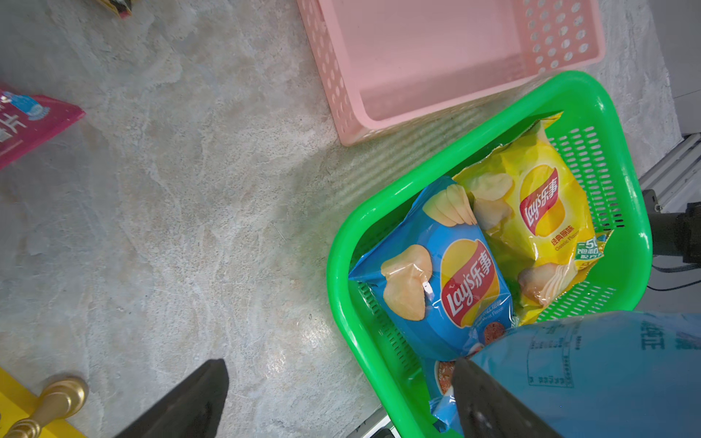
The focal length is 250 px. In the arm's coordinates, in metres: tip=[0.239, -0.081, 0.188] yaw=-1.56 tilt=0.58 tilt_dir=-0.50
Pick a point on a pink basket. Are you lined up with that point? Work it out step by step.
Pink basket: at (417, 56)
Spot straight below the gripper: (292, 282)
Error right in the image ≈ 0.150 m
Error up in the image ≈ 0.252 m
Image right, in the arm's axes = (cos(yaw), sin(yaw)) = (cos(-1.56), sin(-1.56)) = (0.011, -1.000)
Image up, in the arm's axes = (-sin(yaw), cos(yaw)) = (1.000, 0.011)
Move = error right × image right + error up × image up = 0.150 × (0.011, -1.000) + 0.252 × (1.000, 0.011) = (0.254, -0.147) m
Target = tip + move = (0.239, -0.081) + (0.254, -0.147) = (0.493, -0.228) m
Distance to move = √(0.254² + (-0.147)²) = 0.293 m
Lined up (within 0.02 m)? 0.293 ≥ 0.02, so no
